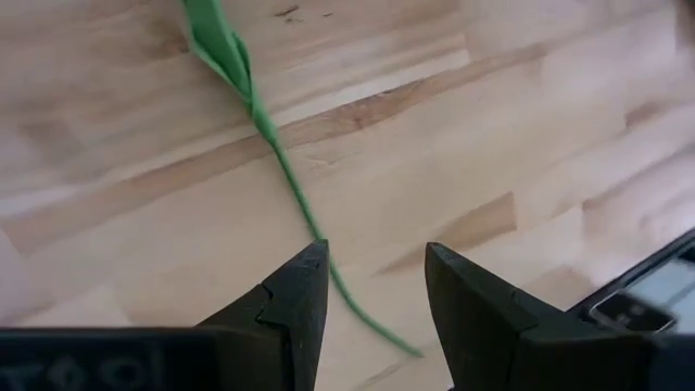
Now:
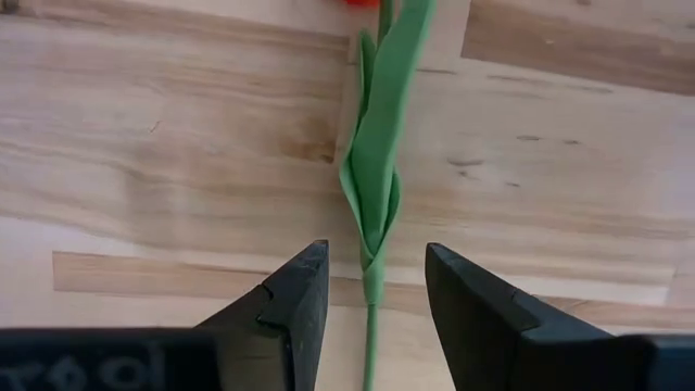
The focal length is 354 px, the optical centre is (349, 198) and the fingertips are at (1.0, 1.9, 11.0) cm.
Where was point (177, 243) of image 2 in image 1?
[103, 168]
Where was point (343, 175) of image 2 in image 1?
[201, 53]
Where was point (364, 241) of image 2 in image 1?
[239, 92]
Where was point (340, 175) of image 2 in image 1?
[198, 53]
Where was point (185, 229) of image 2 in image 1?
[102, 154]
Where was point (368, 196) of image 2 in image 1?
[224, 57]
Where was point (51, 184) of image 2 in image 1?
out of view
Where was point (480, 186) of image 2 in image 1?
[306, 25]
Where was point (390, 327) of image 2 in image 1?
[299, 160]
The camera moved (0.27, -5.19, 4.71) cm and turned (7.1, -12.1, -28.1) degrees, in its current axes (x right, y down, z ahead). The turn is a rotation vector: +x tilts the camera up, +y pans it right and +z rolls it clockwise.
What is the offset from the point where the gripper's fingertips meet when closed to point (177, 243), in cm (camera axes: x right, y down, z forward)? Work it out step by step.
Match in image 1: (103, 168)
Lens distortion: small
Corrected for the turn = (103, 168) rotated by (-7.1, 12.1, 28.1) degrees = (229, 129)
Parallax in y = 129 - 243 = -114 px
Pixels from centre = 129 - 198 = -69 px
Depth = (focal length · move down - pixels from centre · move ahead) / parallax = (354 · (-5.19) - (-69) · 4.71) / (-114) = (-1837.26 - (-324.99)) / (-114) = -1512.27 / (-114) = 13.3 cm
Right of the camera = (x - centre x) · depth / focal length = (177 - 349) · 13.3 / 354 = -6.5 cm
Down from the camera = (y - centre y) · depth / focal length = (243 - 198) · 13.3 / 354 = 1.7 cm
Offset = (right, down, depth) - fingertips = (-6.5, 1.7, 13.3) - (1.0, 1.9, 11.0) = (-7.5, -0.2, 2.3) cm
Would closing now pinch that exact spot? no
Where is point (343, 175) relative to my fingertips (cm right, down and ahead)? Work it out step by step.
Match in image 1: (201, 53)
Lens distortion: small
Corrected for the turn = (201, 53) rotated by (-7.1, 12.1, 28.1) degrees = (351, 75)
Parallax in y = 75 - 175 = -100 px
Pixels from centre = 75 - 198 = -123 px
Depth = (focal length · move down - pixels from centre · move ahead) / parallax = (354 · (-5.19) - (-123) · 4.71) / (-100) = (-1837.26 - (-579.33)) / (-100) = -1257.93 / (-100) = 12.6 cm
Right of the camera = (x - centre x) · depth / focal length = (343 - 349) · 12.6 / 354 = -0.2 cm
Down from the camera = (y - centre y) · depth / focal length = (175 - 198) · 12.6 / 354 = -0.8 cm
Offset = (right, down, depth) - fingertips = (-0.2, -0.8, 12.6) - (1.0, 1.9, 11.0) = (-1.2, -2.7, 1.6) cm
Would closing now pinch that exact spot? no
